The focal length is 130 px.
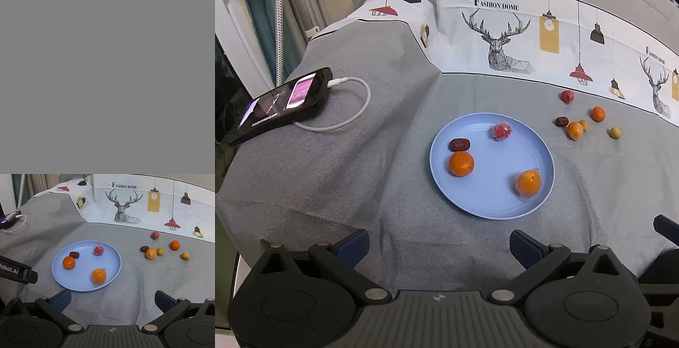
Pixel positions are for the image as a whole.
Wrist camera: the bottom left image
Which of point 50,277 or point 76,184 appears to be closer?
point 50,277

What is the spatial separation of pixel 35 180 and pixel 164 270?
0.99 meters

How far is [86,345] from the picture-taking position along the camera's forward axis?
0.149 feet

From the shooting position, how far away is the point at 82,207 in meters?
0.57

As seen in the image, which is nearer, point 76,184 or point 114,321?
point 114,321

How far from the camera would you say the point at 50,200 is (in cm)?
41.5

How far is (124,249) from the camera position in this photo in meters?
0.44

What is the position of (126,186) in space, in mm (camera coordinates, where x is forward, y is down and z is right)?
(572, -380, 94)

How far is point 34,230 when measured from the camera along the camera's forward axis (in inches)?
12.78

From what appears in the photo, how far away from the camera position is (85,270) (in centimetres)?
36.5

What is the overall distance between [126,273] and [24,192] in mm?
851

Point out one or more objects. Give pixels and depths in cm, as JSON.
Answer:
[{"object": "red date", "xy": [74, 254], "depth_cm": 39.3}, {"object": "wrapped red fruit", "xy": [98, 250], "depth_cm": 39.4}, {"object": "blue plate", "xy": [79, 282], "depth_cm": 33.2}, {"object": "grey-sheeted bed", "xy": [174, 282], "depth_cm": 31.9}]

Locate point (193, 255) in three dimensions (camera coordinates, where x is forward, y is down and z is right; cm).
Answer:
(39.8, -2.0, 31.6)

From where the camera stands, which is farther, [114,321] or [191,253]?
[191,253]

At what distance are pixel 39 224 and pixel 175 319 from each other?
40.4 centimetres

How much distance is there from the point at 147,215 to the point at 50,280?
504 mm

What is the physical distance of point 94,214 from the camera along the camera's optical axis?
2.019 ft

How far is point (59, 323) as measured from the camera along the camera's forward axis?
0.199 feet
